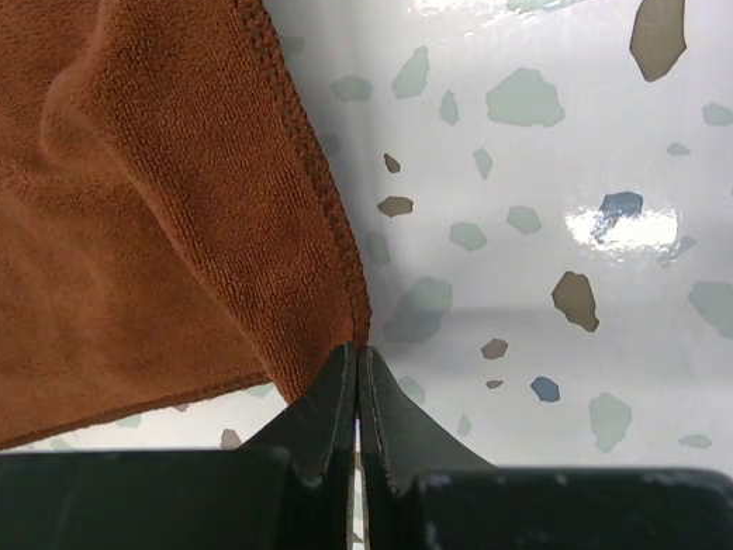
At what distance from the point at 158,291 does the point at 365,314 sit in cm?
7.2

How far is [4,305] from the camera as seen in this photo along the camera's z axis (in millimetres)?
211

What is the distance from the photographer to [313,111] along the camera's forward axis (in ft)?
0.528

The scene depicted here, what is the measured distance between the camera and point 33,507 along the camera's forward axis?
31mm

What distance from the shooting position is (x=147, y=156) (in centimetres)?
14.8

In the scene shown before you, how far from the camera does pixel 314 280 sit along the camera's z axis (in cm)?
15.8

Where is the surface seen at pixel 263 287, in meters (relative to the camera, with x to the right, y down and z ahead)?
(-0.029, 0.004, 0.156)

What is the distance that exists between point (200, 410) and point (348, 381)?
11.8 cm

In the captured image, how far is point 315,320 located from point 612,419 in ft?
0.318

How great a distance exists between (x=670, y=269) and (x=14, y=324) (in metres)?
0.231

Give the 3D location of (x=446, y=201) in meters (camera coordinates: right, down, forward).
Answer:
(0.023, -0.021, 0.160)

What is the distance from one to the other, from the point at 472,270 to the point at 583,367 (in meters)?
0.045

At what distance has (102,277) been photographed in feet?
0.615

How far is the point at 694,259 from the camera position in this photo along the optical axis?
14.8 cm

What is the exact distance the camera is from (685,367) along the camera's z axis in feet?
0.521

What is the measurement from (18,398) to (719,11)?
27.6 centimetres

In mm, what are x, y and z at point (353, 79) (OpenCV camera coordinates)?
(-4, -54, 155)

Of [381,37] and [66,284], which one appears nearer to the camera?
[381,37]

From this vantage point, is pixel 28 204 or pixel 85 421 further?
pixel 85 421

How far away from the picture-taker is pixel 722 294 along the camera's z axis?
150 millimetres

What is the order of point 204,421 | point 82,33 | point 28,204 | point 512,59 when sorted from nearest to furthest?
1. point 512,59
2. point 82,33
3. point 28,204
4. point 204,421

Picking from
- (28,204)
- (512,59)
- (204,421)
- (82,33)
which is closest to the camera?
(512,59)

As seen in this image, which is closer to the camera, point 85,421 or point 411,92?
point 411,92
